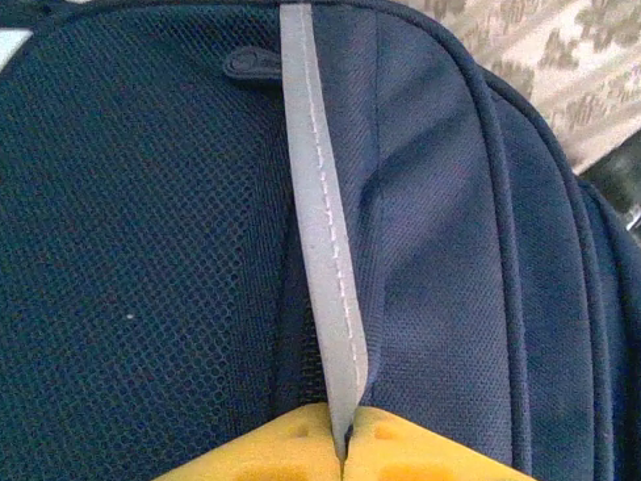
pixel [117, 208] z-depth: 11.7 cm
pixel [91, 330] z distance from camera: 10.5 cm
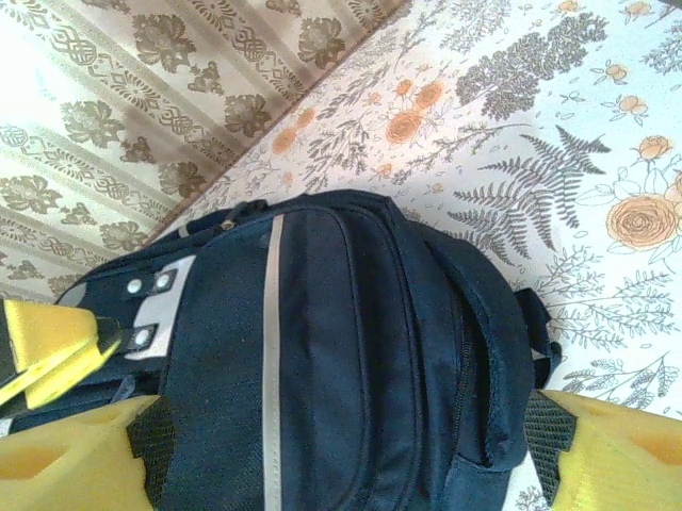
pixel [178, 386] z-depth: 30.7 cm
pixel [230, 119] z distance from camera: 58.4 cm
